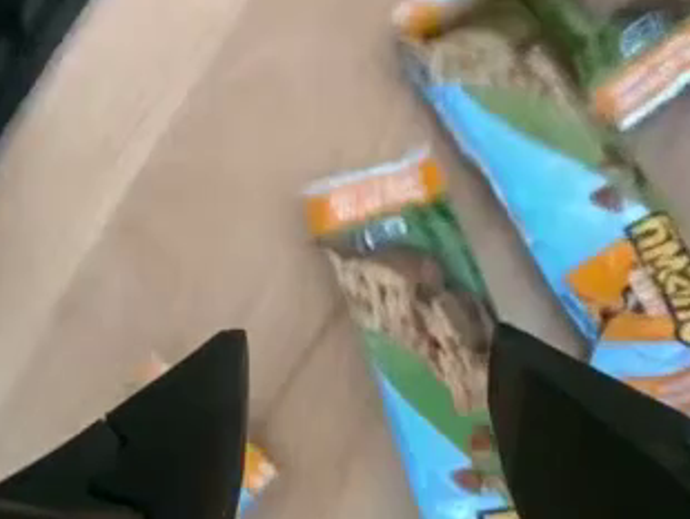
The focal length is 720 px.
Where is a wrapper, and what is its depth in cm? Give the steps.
Position in the image: (662, 326)
Edge pixels: (524, 239), (633, 162)
Size in pixels = sqrt((633 - 524)**2 + (239 - 162)**2) = 133 px
True size ~ 3.4 cm
Distance = focal length * true size / size in pixels = 720 * 3.4 / 133 = 18.4 cm
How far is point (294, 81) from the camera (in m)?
0.218
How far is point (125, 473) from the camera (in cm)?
6.3
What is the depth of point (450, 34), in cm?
20.5
